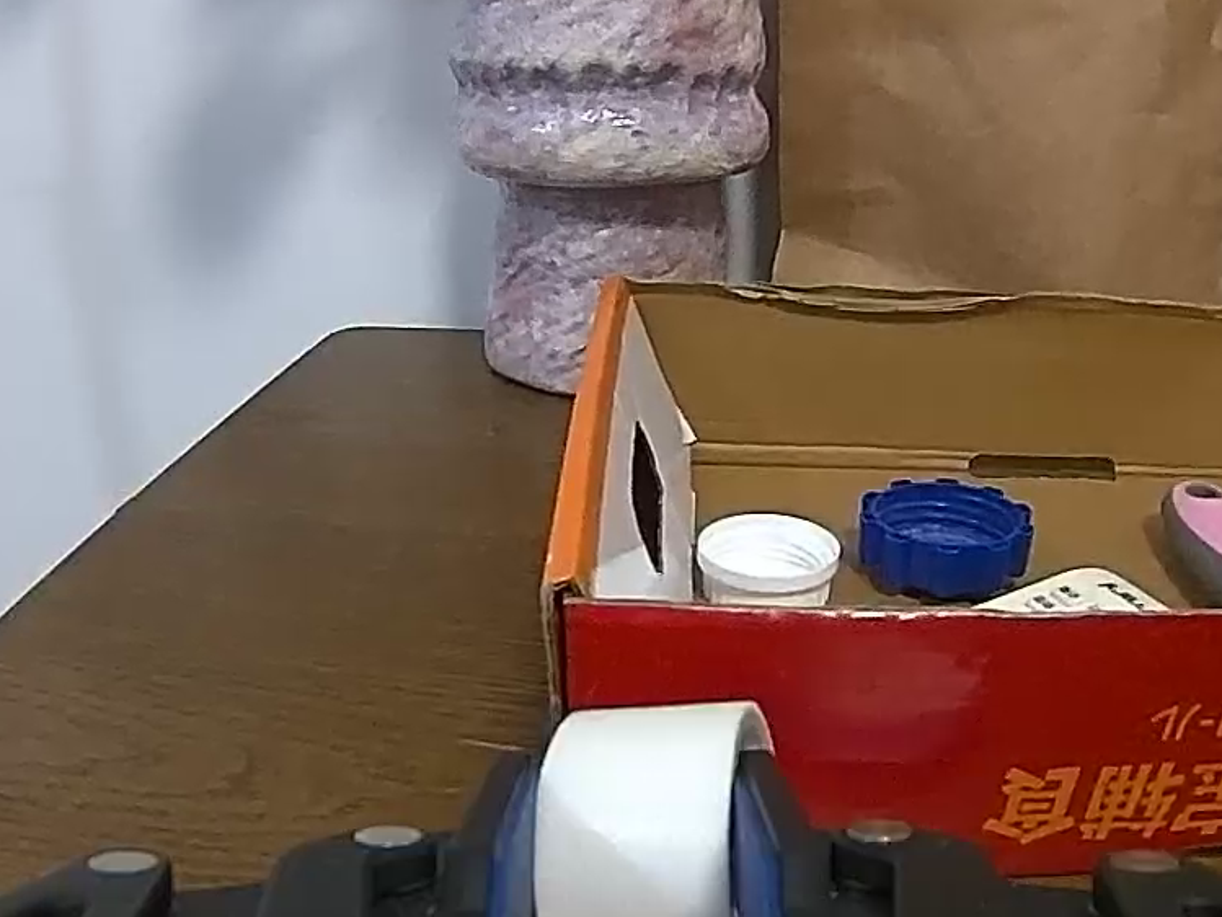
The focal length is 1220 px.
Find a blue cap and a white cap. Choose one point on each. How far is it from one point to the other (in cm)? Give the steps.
Blue cap: pixel (947, 536), depth ≈ 35.8 cm
White cap: pixel (770, 557), depth ≈ 35.4 cm
Gap across the image ≈ 5.4 cm
Depth gap = 35.8 − 35.4 = 0.4 cm
Distance = √(gap across the image² + depth gap²) = √(5.4² + 0.4²) = 5.4 cm
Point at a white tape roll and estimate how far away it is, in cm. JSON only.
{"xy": [633, 844], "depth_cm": 12.5}
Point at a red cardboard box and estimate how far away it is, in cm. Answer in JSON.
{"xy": [1133, 748], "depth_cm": 23.1}
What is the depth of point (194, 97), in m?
0.614
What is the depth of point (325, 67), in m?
0.597
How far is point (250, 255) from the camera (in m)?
0.647
